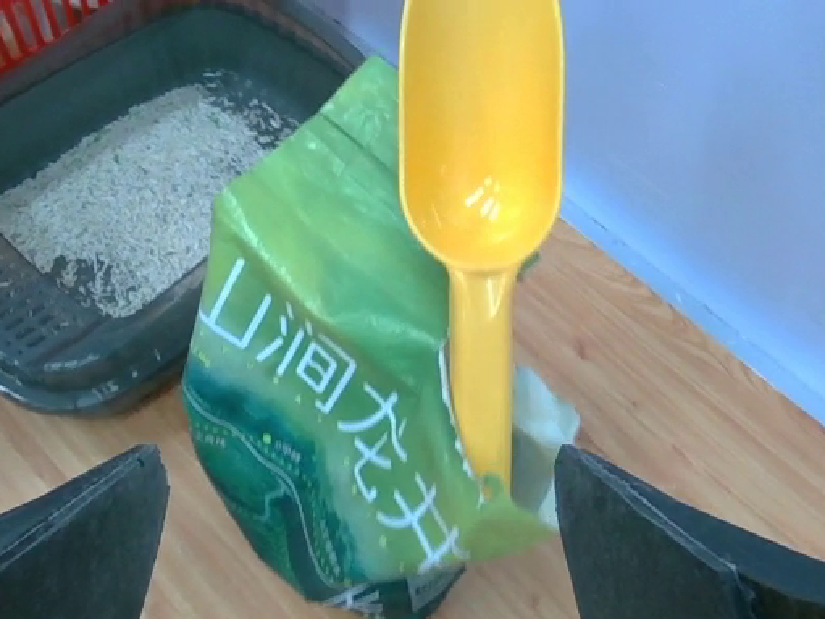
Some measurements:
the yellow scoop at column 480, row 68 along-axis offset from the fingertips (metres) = 0.17
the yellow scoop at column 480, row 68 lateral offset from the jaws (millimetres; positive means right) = 49
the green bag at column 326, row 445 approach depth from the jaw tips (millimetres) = 107
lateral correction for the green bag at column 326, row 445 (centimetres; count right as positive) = -1
